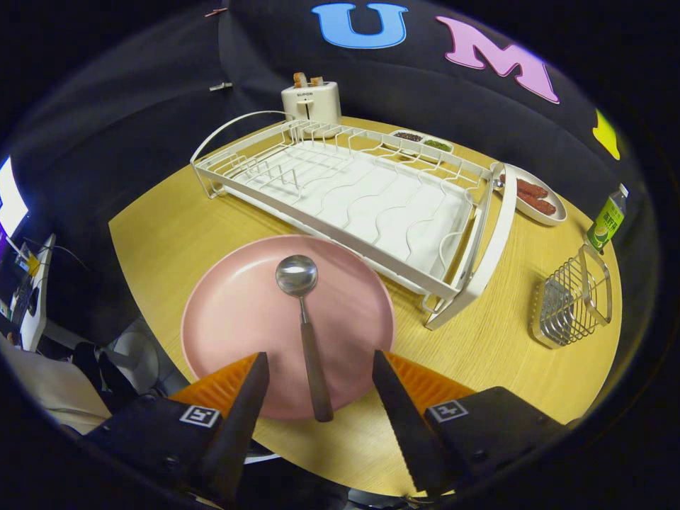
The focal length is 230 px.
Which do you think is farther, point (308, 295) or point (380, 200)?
point (380, 200)

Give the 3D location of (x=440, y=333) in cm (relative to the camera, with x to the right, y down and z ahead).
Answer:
(9.8, 8.4, 19.5)

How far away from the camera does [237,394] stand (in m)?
0.081

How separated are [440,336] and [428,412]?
0.145 m

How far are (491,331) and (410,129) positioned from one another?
2.077ft

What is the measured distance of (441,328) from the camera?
0.199m

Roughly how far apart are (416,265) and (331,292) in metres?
0.100

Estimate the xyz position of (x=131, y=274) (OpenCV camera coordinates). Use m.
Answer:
(-0.314, 0.030, 0.245)

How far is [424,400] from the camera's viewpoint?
0.078m

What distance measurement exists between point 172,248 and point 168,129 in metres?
0.692

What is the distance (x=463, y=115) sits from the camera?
1.525 ft

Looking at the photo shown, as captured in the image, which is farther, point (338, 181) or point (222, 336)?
point (338, 181)

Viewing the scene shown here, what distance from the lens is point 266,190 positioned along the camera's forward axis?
34.3 cm

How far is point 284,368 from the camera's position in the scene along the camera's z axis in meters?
0.168

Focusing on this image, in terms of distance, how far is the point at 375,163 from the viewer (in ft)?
1.236

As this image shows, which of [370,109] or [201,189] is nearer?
[201,189]

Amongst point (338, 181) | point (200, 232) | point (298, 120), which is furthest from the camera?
point (298, 120)

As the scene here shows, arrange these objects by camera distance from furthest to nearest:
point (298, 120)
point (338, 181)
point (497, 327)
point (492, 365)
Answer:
point (298, 120) → point (338, 181) → point (497, 327) → point (492, 365)

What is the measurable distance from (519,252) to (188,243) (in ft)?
1.558

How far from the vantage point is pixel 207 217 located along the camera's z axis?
31.7 cm

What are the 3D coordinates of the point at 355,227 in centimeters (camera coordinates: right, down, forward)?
(1.8, -3.7, 27.6)

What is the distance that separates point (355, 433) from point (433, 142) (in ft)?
2.058

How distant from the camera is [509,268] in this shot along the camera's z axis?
244 millimetres
